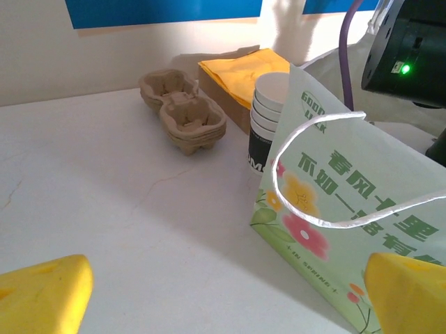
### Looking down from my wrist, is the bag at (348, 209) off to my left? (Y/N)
N

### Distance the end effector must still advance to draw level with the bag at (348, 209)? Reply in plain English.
Along the tool axis, the bag at (348, 209) sits beyond the tool tip by 13.1 centimetres.

